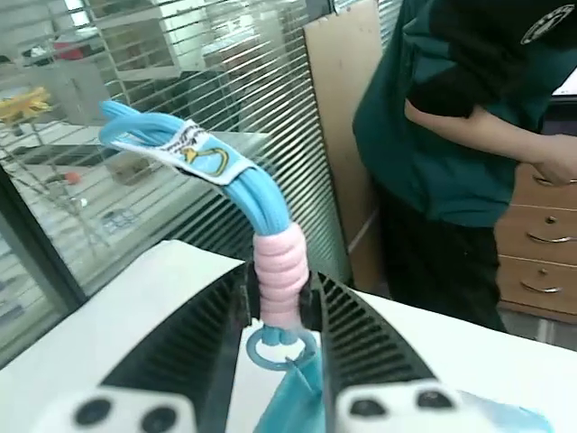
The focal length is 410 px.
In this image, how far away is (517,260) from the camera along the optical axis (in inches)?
47.92

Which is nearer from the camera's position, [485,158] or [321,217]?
[485,158]

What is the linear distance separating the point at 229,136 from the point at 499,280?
95.5 centimetres

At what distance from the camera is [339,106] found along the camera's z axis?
1195mm

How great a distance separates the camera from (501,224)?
3.883 feet

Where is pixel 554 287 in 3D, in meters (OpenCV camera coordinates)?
(0.757, 0.208, 1.203)

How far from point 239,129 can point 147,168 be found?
0.254 m

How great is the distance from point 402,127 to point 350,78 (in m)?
0.575

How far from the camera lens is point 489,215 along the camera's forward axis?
2.519ft

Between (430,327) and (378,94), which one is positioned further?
(378,94)

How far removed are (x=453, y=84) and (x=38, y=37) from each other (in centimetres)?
58.5

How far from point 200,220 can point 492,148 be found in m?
0.592

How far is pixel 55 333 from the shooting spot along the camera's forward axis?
61.8 centimetres

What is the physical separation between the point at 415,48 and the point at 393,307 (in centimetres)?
33.8

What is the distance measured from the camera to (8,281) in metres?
0.613

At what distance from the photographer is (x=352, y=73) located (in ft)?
4.055

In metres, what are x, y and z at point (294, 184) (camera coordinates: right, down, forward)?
(-0.009, -0.090, 1.124)

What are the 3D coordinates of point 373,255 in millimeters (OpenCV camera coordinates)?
(281, 144, 1496)

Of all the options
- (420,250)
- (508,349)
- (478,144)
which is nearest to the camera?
(508,349)

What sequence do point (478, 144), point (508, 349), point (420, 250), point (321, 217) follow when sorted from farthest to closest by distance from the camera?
point (321, 217) → point (420, 250) → point (478, 144) → point (508, 349)

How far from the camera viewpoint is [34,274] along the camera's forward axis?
0.626 metres

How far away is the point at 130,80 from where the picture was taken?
2.347 feet
